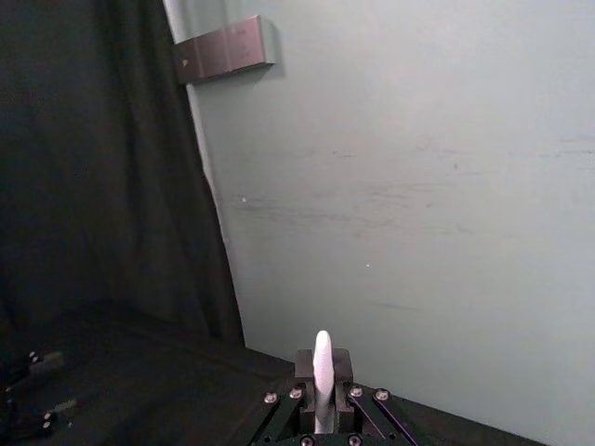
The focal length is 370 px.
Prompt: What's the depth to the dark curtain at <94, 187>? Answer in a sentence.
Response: Its depth is about 83.7cm.

